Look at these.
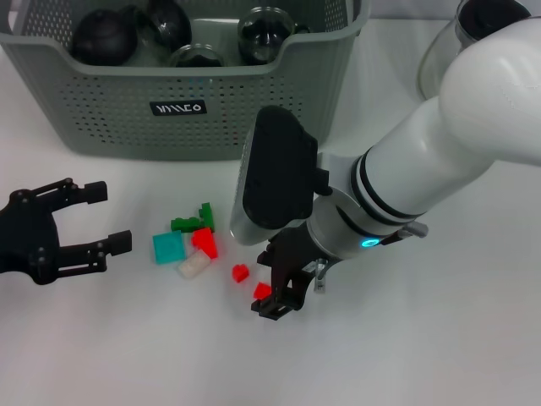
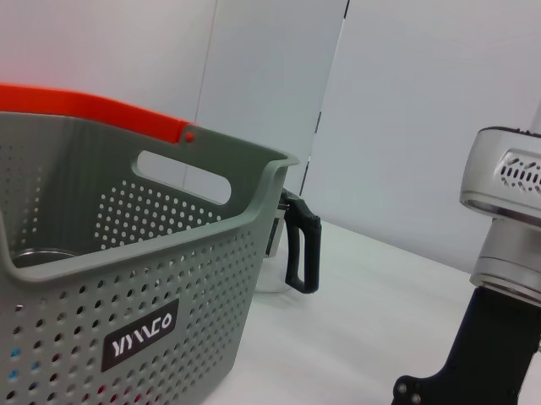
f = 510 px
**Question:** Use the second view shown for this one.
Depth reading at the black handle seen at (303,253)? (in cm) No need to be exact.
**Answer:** 66 cm

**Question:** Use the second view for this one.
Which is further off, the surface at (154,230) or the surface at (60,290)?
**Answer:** The surface at (154,230)

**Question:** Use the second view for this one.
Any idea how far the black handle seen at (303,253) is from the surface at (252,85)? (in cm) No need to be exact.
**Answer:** 28 cm

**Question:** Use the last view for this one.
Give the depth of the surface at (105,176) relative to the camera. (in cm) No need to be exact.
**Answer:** 51 cm

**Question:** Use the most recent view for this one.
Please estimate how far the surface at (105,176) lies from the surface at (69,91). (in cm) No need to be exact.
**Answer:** 9 cm

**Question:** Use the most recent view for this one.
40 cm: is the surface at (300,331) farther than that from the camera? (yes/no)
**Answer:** Yes

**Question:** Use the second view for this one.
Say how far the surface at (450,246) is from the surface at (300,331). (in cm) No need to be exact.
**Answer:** 49 cm

